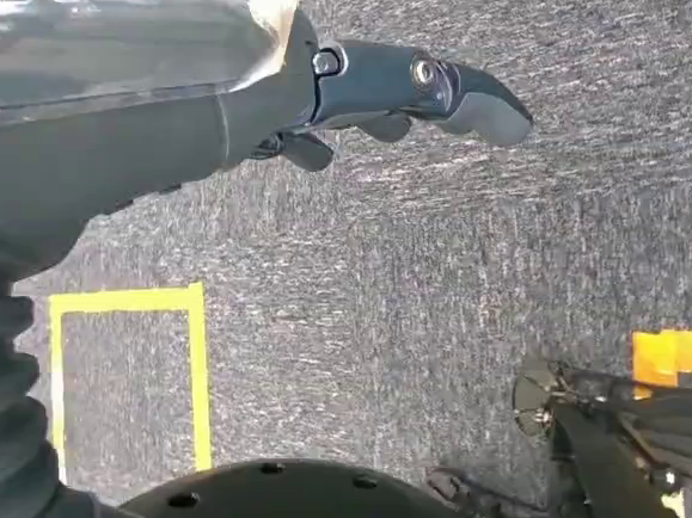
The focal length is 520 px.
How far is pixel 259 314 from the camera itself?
0.65m

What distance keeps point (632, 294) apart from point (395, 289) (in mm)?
228

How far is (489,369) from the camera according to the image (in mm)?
484

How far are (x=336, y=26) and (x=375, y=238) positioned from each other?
0.25m

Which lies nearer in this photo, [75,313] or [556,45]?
[556,45]

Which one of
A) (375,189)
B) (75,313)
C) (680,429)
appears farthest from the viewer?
(75,313)

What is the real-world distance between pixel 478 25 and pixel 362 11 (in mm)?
144

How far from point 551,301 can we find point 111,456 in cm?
68.8

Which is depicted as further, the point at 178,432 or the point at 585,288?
the point at 178,432

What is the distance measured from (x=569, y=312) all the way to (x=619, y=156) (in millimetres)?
142

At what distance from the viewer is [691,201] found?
15.64 inches

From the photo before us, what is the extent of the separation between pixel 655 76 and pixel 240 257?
0.49 meters

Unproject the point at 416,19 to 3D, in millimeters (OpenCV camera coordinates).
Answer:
(76, -254, 545)

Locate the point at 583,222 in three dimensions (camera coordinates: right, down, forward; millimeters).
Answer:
(211, -33, 443)

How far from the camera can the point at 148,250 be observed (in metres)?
0.77

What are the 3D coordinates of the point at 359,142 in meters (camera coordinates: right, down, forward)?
(0.016, -0.129, 0.578)

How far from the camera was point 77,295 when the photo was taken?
2.845ft

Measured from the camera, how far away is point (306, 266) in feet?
2.00

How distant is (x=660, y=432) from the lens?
38.5 cm

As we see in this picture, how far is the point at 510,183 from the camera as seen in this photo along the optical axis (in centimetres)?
48.1

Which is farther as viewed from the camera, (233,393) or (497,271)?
(233,393)

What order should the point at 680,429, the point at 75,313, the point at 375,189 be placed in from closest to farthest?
the point at 680,429
the point at 375,189
the point at 75,313

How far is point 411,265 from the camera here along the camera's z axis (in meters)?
0.53
